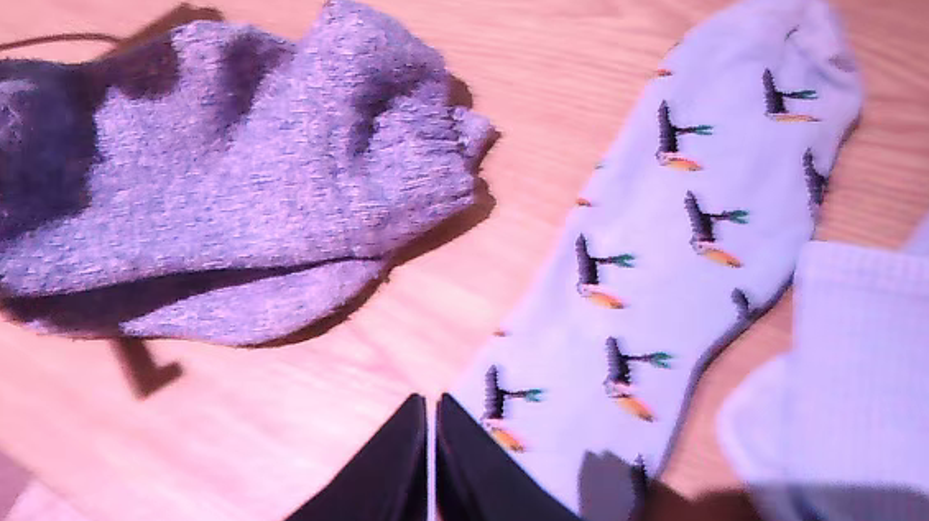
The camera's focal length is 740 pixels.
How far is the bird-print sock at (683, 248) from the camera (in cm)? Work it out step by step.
Actual size: about 7.5 cm
Endpoints: (586, 187), (769, 302)
Size in the image = sqrt((769 - 586)^2 + (302 - 187)^2) = 216 px
Distance = focal length * actual size / size in the image = 740 * 7.5 / 216 = 25.7 cm
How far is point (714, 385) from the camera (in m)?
0.254
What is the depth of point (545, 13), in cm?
32.7
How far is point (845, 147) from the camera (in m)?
0.281
